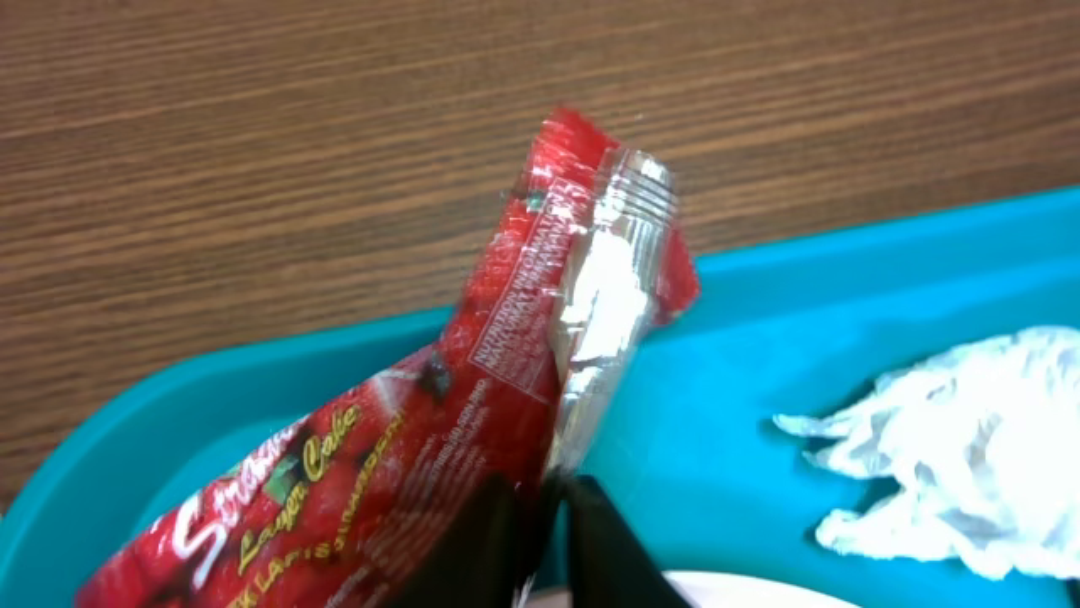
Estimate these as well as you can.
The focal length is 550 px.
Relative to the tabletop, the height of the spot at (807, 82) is 0.0 centimetres.
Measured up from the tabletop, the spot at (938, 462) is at 1.5 centimetres.
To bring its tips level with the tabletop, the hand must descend 3.4 centimetres.
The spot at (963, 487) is 1.6 centimetres above the tabletop.
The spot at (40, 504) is 1.7 centimetres above the tabletop.
